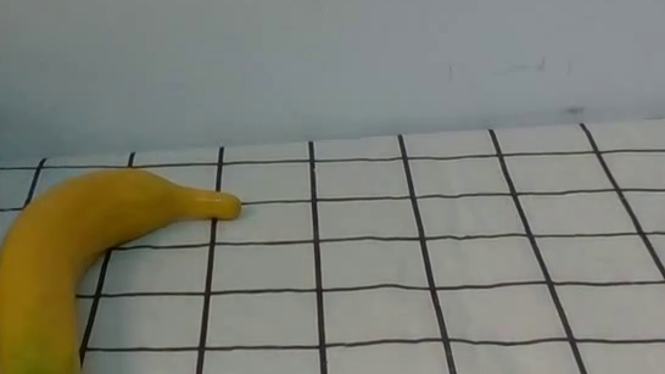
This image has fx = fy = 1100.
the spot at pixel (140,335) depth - 40.7 cm
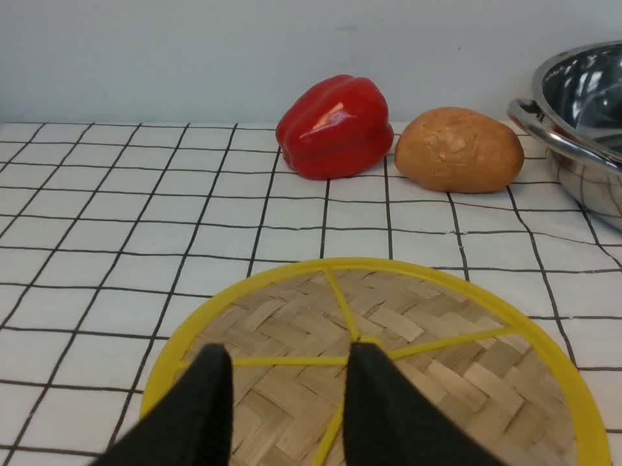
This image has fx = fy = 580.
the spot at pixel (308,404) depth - 28.8 cm
